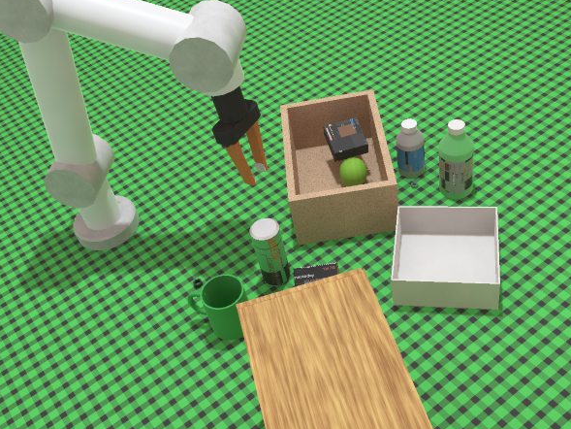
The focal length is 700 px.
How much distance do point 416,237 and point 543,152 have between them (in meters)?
0.344

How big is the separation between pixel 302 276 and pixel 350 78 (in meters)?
0.658

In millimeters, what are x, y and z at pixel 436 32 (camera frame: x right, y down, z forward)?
(391, -469, 1815)

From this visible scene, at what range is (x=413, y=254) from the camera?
1.301m

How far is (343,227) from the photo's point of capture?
1343 mm

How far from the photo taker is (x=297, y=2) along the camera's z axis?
2.048 meters

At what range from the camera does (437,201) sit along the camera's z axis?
54.77 inches

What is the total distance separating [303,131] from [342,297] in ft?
2.183

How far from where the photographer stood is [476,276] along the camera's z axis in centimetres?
124.3

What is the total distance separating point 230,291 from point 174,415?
236mm

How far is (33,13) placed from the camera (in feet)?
3.487

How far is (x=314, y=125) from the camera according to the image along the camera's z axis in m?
1.526

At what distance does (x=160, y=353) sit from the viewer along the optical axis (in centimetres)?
124.1

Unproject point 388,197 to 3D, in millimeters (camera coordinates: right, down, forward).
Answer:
(190, -31, 1293)

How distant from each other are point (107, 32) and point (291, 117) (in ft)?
1.683

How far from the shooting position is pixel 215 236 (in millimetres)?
1425

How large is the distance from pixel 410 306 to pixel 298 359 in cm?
39.9

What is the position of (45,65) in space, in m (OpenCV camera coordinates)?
(-0.398, -0.246, 1.156)
